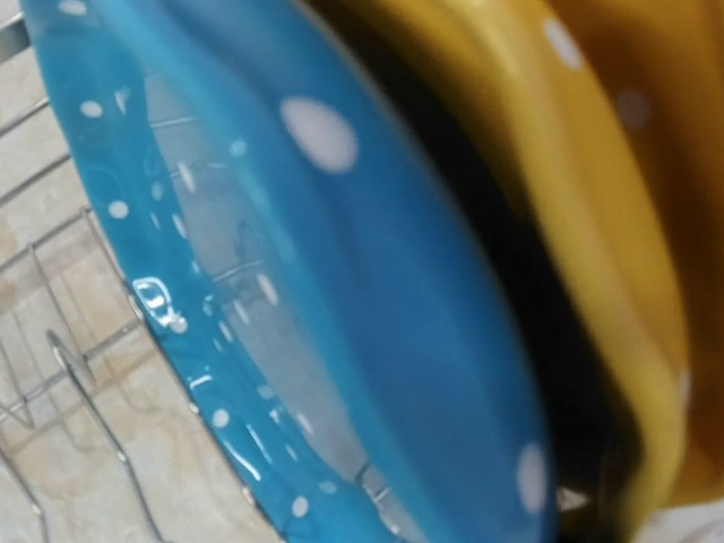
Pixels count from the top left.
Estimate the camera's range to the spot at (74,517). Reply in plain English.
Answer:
Around 215 mm.
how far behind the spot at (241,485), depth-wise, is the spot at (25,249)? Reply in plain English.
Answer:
Something like 41 mm.
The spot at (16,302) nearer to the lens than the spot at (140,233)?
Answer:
nope
